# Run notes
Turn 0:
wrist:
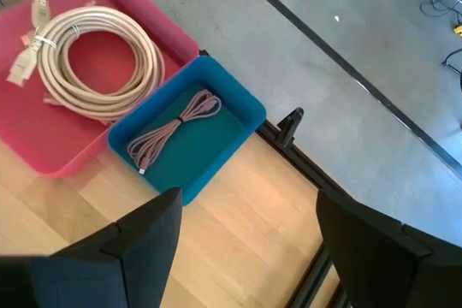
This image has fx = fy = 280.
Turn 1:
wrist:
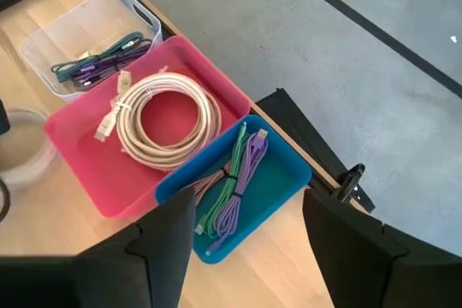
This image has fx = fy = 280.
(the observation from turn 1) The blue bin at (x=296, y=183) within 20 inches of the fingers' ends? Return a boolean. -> True
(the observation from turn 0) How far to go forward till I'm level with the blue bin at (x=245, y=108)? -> 12 inches
